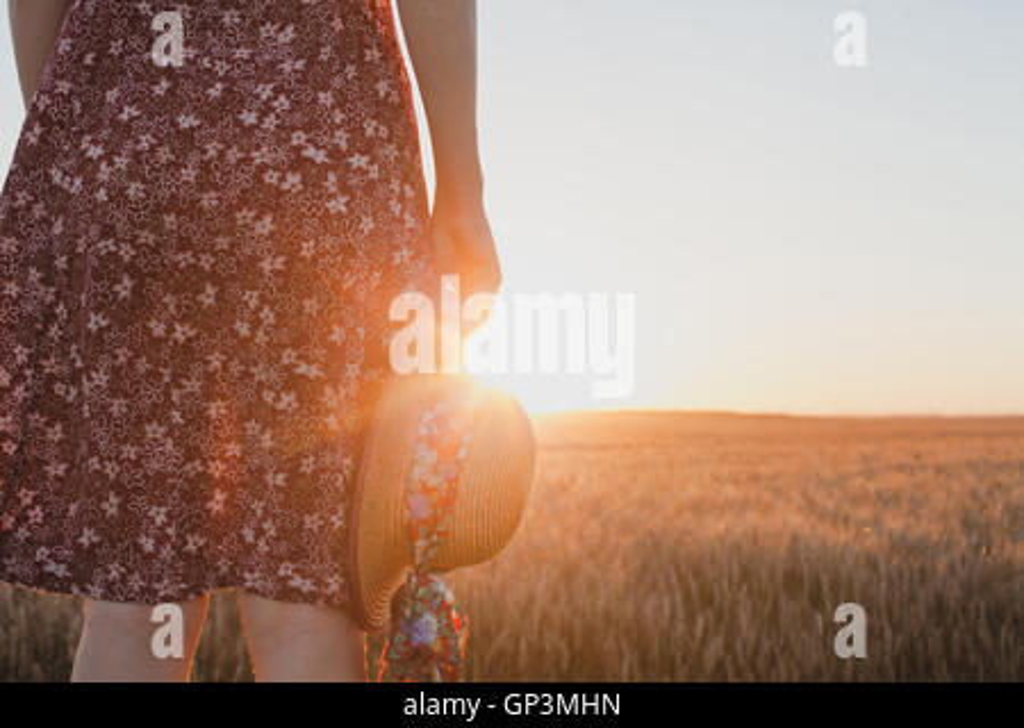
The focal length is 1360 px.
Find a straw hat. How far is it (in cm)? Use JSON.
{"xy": [474, 497], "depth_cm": 133.4}
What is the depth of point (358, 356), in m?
1.294
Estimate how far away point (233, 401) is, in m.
1.294
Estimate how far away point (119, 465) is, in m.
1.301
